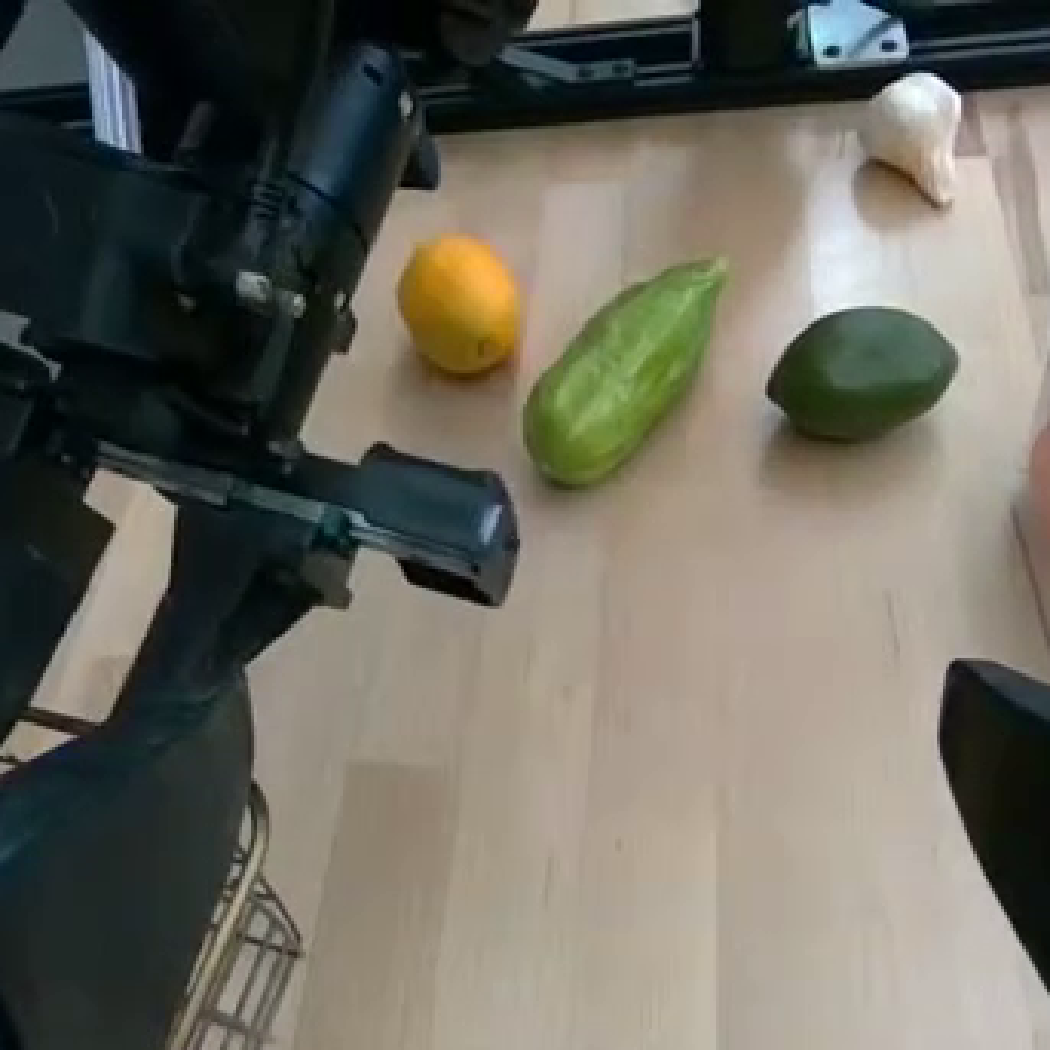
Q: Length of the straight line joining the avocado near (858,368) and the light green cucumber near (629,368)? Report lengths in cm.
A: 9.3 centimetres
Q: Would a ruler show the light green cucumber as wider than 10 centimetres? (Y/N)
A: N
